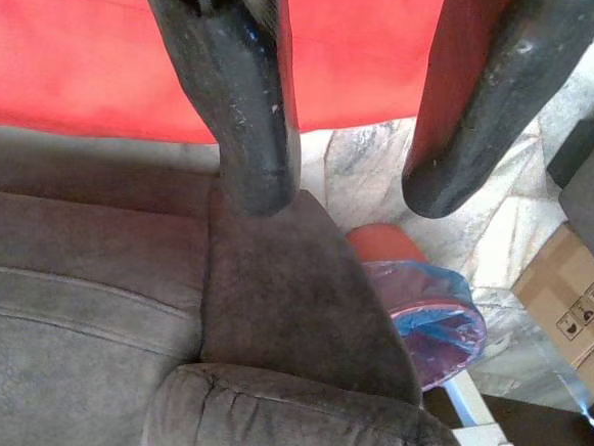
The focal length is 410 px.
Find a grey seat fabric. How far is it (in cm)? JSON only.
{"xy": [208, 404], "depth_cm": 31.2}
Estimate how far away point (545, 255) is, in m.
1.031
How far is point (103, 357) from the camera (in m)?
0.359
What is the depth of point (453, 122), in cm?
6.8
